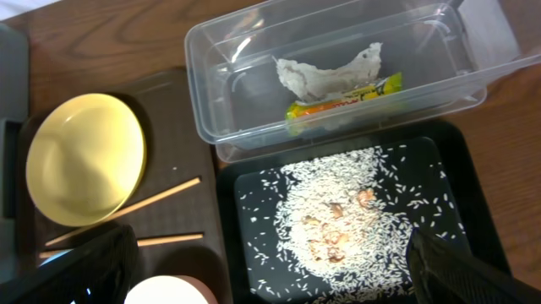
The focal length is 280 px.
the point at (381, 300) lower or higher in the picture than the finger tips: lower
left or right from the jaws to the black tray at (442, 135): right
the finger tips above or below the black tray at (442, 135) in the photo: below
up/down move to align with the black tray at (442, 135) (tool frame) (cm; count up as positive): -3.8
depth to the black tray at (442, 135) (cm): 29.9
